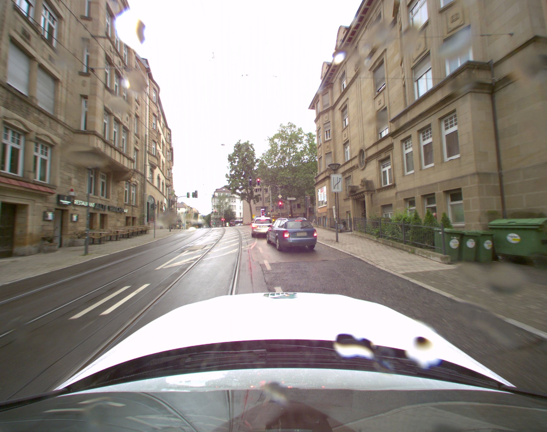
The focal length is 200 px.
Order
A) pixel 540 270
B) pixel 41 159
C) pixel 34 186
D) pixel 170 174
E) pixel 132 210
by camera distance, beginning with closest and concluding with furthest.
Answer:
pixel 540 270 → pixel 34 186 → pixel 41 159 → pixel 132 210 → pixel 170 174

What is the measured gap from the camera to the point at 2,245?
8.37 metres

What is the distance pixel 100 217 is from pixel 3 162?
25.1 ft

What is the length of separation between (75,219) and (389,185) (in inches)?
762

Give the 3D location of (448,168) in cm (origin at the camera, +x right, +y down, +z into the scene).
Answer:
(713, -189, 853)

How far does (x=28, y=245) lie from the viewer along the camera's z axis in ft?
29.9

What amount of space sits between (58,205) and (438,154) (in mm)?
18793

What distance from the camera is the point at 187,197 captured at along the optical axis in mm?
35752

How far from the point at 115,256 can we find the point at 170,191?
35151 millimetres

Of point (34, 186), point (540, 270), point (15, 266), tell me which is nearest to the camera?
point (540, 270)

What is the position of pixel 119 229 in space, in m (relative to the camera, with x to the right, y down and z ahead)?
(-11.97, 1.11, 15.54)

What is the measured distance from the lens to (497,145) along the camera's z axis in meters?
7.64

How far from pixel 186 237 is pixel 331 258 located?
1312 cm

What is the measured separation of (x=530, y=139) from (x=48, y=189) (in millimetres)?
19702

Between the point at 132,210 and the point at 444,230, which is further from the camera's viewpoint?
the point at 132,210

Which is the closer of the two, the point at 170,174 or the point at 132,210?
the point at 132,210

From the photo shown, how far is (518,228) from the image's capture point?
6300 mm

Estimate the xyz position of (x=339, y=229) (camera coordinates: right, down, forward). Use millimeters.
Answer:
(5258, 1210, 17266)

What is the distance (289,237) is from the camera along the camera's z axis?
8.57 m

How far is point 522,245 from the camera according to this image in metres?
6.25

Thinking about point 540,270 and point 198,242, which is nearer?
point 540,270

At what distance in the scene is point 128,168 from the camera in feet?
54.2

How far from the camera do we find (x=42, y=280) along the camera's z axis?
5.66m
